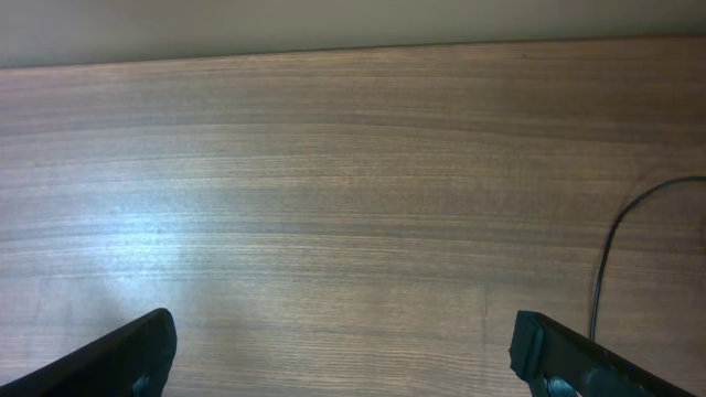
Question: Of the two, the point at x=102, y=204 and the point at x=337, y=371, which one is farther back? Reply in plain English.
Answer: From the camera's viewpoint, the farther of the point at x=102, y=204 and the point at x=337, y=371 is the point at x=102, y=204.

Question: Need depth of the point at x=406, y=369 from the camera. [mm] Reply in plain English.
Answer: The camera depth at the point at x=406, y=369 is 346 millimetres.

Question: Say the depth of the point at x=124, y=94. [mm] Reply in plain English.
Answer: In this image, the depth of the point at x=124, y=94 is roughly 459 millimetres.

